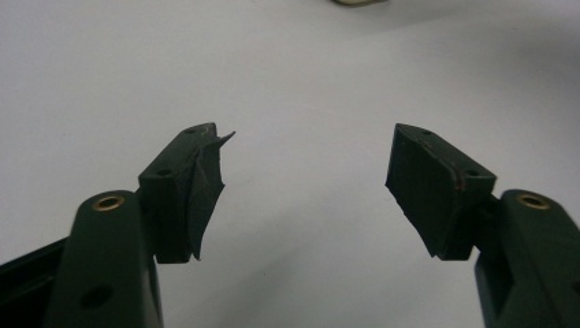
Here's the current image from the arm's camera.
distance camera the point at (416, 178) Roughly 9 cm
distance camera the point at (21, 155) Roughly 16 cm
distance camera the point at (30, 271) Roughly 6 cm
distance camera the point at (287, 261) Roughly 14 cm
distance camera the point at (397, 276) Roughly 14 cm
